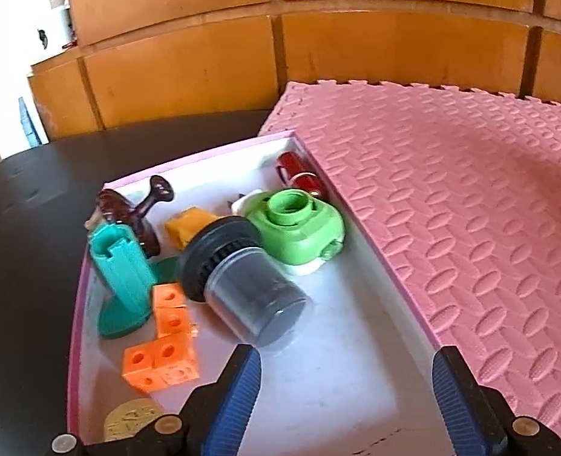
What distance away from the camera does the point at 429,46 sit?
46.4 centimetres

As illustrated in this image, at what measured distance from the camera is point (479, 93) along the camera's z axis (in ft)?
1.525

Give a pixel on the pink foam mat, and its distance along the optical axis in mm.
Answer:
(530, 255), 229 mm

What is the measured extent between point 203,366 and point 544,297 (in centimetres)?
22.2

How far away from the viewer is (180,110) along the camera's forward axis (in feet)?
2.051

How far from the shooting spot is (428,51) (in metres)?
0.469

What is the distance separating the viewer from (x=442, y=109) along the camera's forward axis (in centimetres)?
42.6

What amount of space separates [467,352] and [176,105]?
1.962 feet

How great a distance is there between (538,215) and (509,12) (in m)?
0.345

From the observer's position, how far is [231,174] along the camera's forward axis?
344 millimetres

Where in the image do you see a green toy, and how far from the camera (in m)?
(300,225), 0.224 m

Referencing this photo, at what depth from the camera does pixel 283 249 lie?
0.731ft

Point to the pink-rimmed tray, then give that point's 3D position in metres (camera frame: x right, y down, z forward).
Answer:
(288,449), at (0.000, 0.105, 0.156)

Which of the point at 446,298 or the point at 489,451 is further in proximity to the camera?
the point at 446,298

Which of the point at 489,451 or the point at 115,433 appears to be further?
the point at 115,433

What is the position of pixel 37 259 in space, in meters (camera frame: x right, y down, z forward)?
(-0.288, 0.030, 0.368)

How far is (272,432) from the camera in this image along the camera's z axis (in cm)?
16.4

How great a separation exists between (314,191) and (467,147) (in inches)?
7.69

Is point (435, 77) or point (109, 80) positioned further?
point (109, 80)

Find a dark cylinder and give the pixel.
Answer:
(246, 280)

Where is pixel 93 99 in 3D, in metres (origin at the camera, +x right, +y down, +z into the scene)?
(-0.377, -0.253, 0.640)
